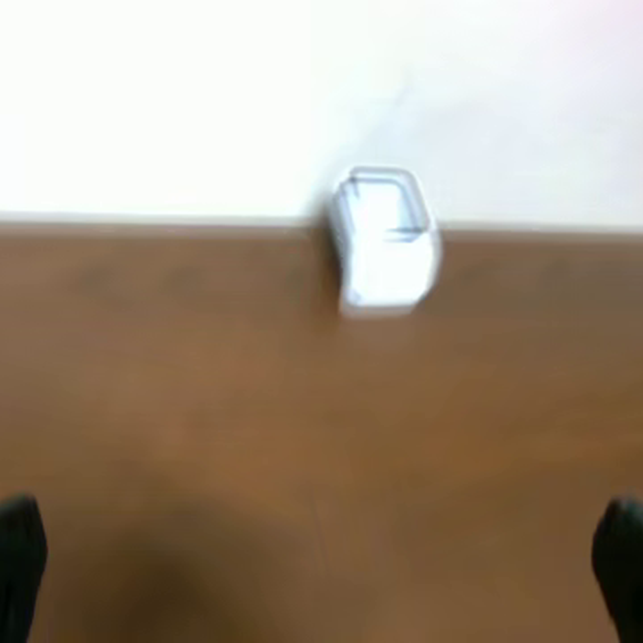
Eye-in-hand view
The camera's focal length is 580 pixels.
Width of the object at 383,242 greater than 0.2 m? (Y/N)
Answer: N
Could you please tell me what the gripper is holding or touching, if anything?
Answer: It does not appear to be holding or touching anything.
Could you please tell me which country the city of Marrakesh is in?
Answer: Morocco
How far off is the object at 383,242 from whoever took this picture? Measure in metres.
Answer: roughly 0.537 m
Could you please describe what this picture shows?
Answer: A blurry view of a brown surface meeting a bright white area, with a small, shiny white or clear object at the boundary and dark gripper tips at the lower corners.
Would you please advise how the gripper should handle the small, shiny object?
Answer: Grip its sides gently.
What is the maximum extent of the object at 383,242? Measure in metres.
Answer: roughly 0.150 m
